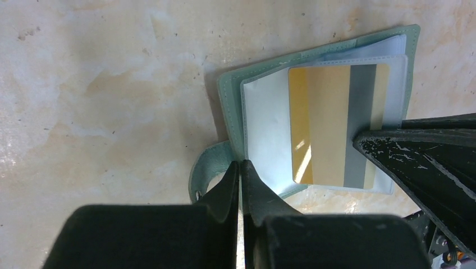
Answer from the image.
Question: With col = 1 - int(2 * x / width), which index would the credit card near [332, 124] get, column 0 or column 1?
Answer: column 0

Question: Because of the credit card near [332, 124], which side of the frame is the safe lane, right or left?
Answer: left

